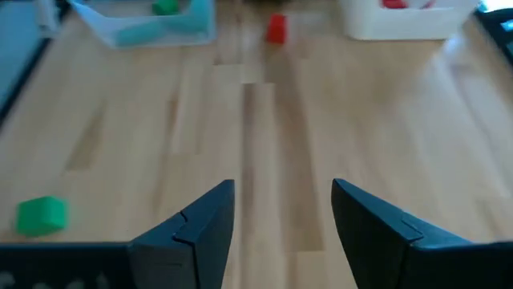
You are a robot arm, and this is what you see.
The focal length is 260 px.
To help someone find the red block near (x=276, y=28), should I tell them to look left of the green cube near (x=42, y=220) in the image?
[A] no
[B] yes
A
Suppose the green cube near (x=42, y=220) was accidentally set down in the red block near (x=276, y=28)'s spot. To return it, should it go right or left in this view?
[A] right
[B] left
B
